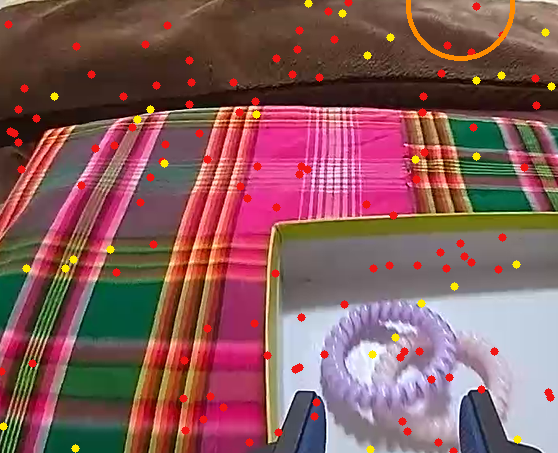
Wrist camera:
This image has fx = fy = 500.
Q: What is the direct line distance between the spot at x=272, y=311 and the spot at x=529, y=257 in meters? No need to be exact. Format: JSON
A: {"estimate_m": 0.13}
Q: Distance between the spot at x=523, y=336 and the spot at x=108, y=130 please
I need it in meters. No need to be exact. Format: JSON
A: {"estimate_m": 0.29}
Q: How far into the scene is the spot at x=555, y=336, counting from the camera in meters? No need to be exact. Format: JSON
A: {"estimate_m": 0.19}
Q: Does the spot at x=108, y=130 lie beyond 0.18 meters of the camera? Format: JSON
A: {"estimate": true}
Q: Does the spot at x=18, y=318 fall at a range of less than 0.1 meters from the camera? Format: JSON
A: {"estimate": false}
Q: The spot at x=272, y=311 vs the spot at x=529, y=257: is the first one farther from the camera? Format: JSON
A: {"estimate": false}
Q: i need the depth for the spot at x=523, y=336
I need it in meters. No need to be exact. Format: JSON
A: {"estimate_m": 0.20}
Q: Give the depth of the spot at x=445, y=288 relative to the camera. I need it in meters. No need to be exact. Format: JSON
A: {"estimate_m": 0.22}
